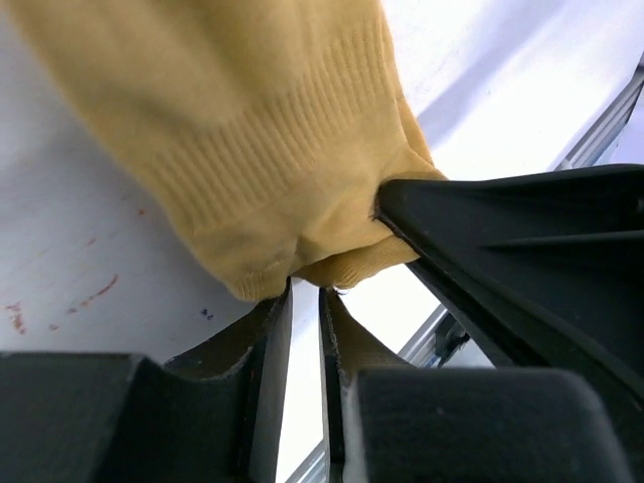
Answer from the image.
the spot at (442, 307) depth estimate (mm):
316
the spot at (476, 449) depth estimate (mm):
29
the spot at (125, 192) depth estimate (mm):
89
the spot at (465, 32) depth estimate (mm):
153
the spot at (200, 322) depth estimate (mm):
128
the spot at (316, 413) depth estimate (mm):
238
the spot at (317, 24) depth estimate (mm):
89
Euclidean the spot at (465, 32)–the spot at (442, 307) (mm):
214
